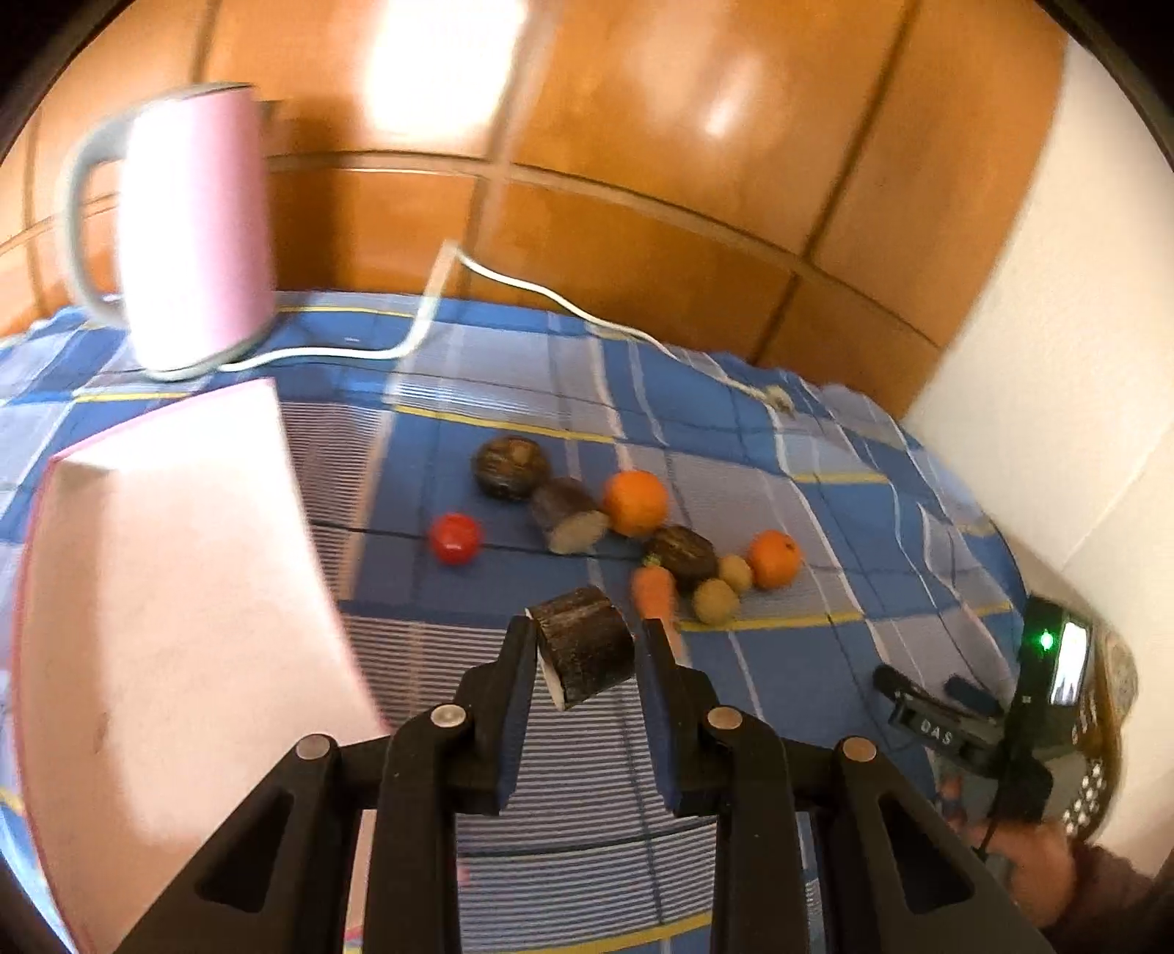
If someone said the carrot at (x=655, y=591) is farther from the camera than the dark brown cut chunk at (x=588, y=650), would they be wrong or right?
right
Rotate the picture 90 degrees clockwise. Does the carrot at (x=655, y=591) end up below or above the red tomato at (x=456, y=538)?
below
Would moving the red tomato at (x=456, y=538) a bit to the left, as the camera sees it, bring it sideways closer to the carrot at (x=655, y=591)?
no
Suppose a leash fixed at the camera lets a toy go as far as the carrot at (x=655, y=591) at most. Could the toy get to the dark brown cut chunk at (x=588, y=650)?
yes
